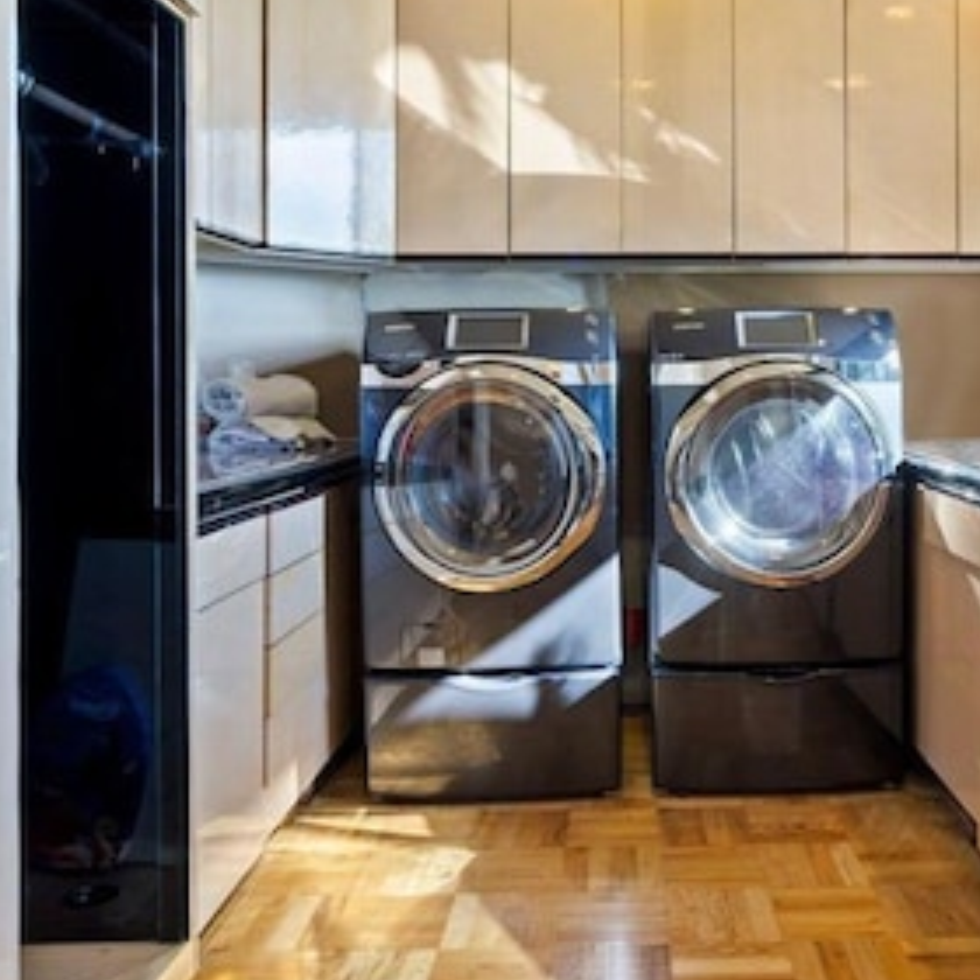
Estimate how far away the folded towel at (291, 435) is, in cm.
288.9
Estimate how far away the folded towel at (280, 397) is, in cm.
301.4
